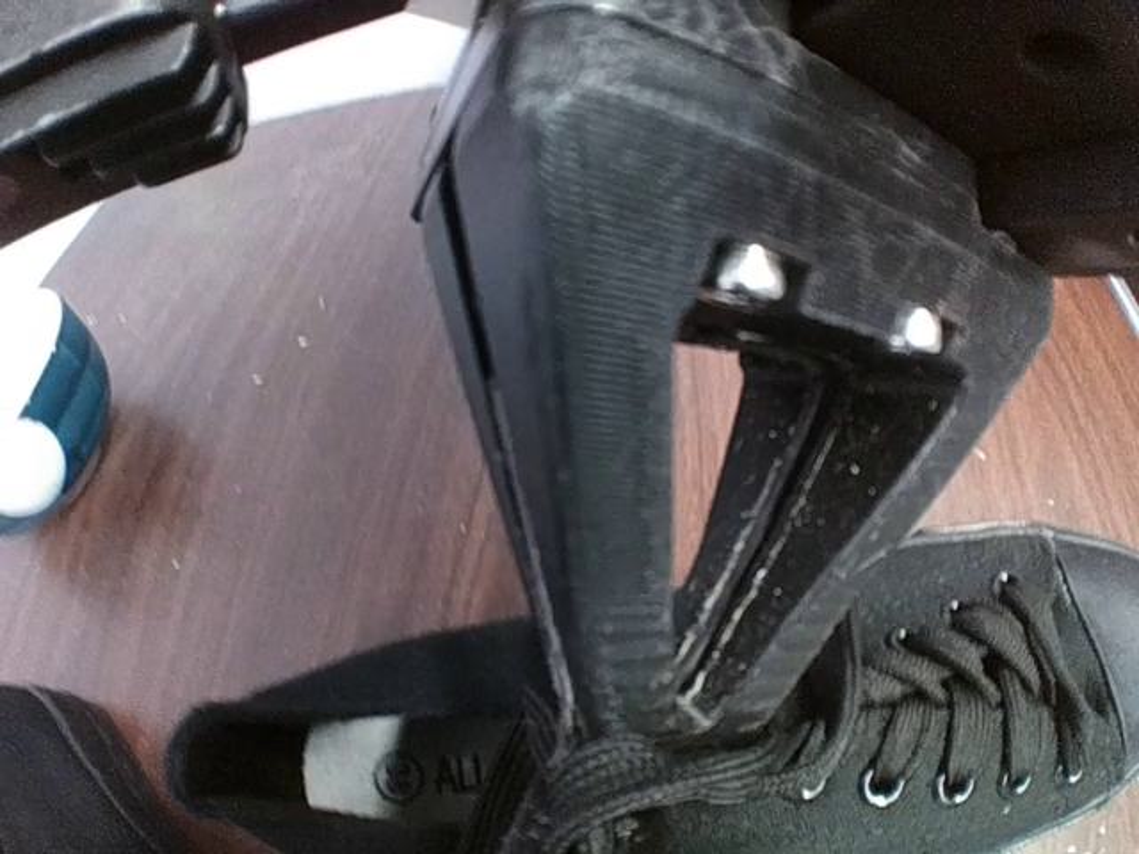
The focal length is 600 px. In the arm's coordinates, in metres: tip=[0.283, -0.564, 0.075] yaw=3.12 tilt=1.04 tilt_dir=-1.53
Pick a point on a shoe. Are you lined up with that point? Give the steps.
Shoe: at (120, 817)
Going straight down, the gripper lands at: (591, 754)
Error right in the picture ~ -0.129 m
Error up in the picture ~ -0.032 m
Picture right, in the arm's axes = (cos(yaw), sin(yaw)) = (cos(3.12), sin(3.12)) = (-1.000, 0.022)
Picture up, in the arm's axes = (-sin(yaw), cos(yaw)) = (-0.022, -1.000)
Move = error right * picture right + error up * picture up = -0.129 * (-1.000, 0.022) + (-0.032) * (-0.022, -1.000) = (0.130, 0.029) m
New position = tip + move = (0.283, -0.564) + (0.130, 0.029) = (0.413, -0.535) m
Length of the move = sqrt(0.130**2 + 0.029**2) = 0.133 m
Lined up (within 0.02 m)? 0.133 >= 0.02, so no
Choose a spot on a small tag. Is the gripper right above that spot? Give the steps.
Small tag: at (413, 773)
Going straight down, the gripper lands at: (591, 754)
Error right in the picture ~ -0.046 m
Error up in the picture ~ -0.003 m
Picture right, in the arm's axes = (cos(yaw), sin(yaw)) = (cos(3.12), sin(3.12)) = (-1.000, 0.022)
Picture up, in the arm's axes = (-sin(yaw), cos(yaw)) = (-0.022, -1.000)
Move = error right * picture right + error up * picture up = -0.046 * (-1.000, 0.022) + (-0.003) * (-0.022, -1.000) = (0.046, 0.002) m
New position = tip + move = (0.283, -0.564) + (0.046, 0.002) = (0.329, -0.562) m
Length of the move = sqrt(0.046**2 + 0.002**2) = 0.046 m
Lined up (within 0.02 m)? 0.046 >= 0.02, so no
